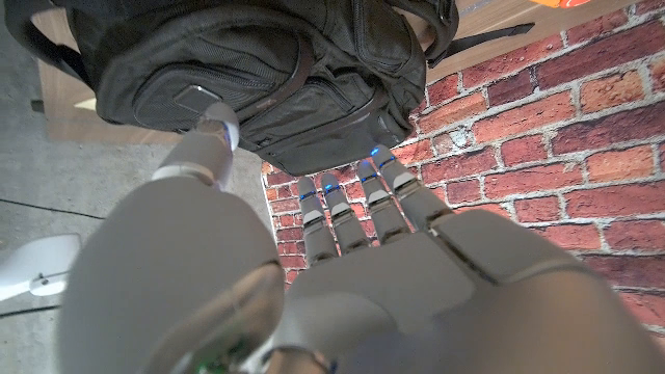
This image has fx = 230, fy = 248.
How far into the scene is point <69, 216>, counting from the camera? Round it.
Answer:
0.77 m
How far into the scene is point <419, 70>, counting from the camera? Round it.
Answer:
0.31 m
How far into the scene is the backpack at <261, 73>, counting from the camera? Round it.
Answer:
0.22 m
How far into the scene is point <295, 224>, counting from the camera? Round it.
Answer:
1.20 m
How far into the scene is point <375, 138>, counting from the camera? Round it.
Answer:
0.44 m
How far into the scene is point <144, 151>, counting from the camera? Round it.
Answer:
0.88 m
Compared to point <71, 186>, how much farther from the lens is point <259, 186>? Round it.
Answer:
0.44 m
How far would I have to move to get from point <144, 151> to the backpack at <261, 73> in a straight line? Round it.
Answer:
0.92 m
